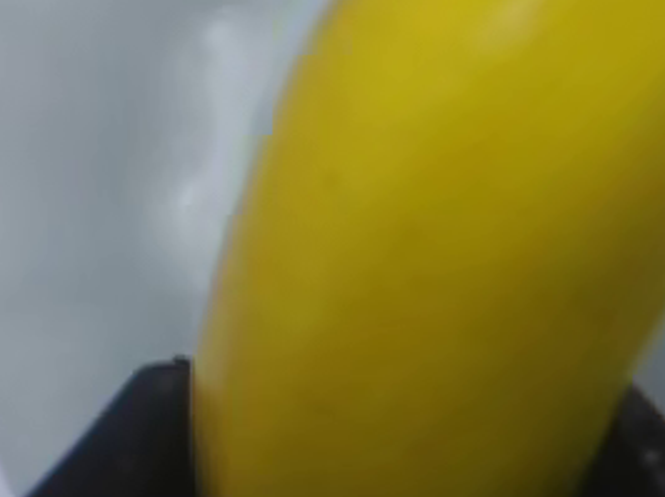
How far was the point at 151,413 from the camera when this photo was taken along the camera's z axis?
0.352 feet

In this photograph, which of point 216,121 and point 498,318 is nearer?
point 498,318

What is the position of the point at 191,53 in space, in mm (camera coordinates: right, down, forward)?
(-36, -49, 308)

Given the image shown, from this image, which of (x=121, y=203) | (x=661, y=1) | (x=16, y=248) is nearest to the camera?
(x=661, y=1)

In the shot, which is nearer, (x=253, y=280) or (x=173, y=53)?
(x=253, y=280)

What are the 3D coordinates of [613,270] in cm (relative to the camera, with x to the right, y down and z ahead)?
(1.9, 0.2, 8.5)

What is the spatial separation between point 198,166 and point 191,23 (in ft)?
0.120

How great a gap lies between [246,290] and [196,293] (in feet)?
0.675

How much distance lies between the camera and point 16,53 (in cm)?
28.3

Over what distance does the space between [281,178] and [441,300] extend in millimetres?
15

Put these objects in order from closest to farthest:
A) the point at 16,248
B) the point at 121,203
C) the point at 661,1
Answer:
the point at 661,1 < the point at 16,248 < the point at 121,203

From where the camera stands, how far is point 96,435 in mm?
104

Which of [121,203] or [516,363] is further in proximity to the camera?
[121,203]

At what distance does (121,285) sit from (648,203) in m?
0.225

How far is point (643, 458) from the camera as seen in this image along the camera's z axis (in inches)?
3.90

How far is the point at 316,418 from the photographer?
90mm

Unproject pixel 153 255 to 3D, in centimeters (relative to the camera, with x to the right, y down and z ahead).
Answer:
(-4.3, 0.2, 30.0)

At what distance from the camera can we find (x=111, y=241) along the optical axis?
0.299 m

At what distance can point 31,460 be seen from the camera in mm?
254

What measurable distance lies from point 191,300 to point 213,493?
0.193 meters

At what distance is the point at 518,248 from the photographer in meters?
0.082

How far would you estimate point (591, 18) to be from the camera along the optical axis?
0.076m
